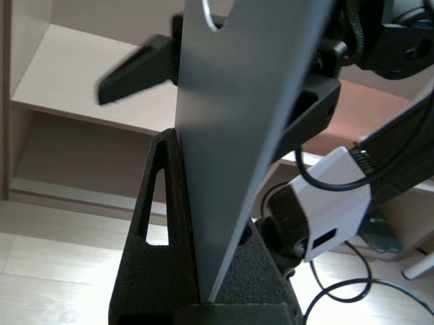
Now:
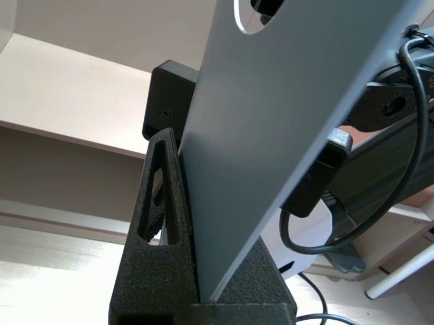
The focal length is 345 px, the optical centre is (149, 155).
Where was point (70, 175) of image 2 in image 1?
[107, 160]
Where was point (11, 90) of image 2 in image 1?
[53, 79]
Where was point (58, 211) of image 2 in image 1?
[97, 193]
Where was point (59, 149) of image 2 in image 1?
[95, 134]
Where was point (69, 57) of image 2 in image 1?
[103, 45]
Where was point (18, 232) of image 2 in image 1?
[61, 213]
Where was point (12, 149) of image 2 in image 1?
[52, 135]
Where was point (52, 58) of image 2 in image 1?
[87, 46]
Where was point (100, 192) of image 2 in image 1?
[136, 175]
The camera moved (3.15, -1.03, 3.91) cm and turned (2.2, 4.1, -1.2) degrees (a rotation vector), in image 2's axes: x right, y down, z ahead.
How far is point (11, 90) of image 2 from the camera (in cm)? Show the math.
Same point in image 1: (53, 79)
Lens distortion: small
With the camera's turn undone = (53, 79) rotated by (-2.2, -4.1, 1.2) degrees = (28, 89)
Parallax in x = 28 − 11 = 17 px
Pixels from centre = 28 − 149 = -121 px
Depth = (focal length × move right − pixels from centre × move ahead) / parallax = (345 × 3.15 − (-121) × 3.91) / 17 = (1086.75 − (-473.11)) / 17 = 1559.86 / 17 = 91.8 cm
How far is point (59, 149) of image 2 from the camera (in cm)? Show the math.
Same point in image 1: (95, 134)
Lens distortion: small
With the camera's turn undone = (95, 134) rotated by (-2.2, -4.1, 1.2) degrees = (70, 146)
Parallax in x = 70 − 59 = 11 px
Pixels from centre = 70 − 149 = -79 px
Depth = (focal length × move right − pixels from centre × move ahead) / parallax = (345 × 3.15 − (-79) × 3.91) / 11 = (1086.75 − (-308.89)) / 11 = 1395.64 / 11 = 126.9 cm
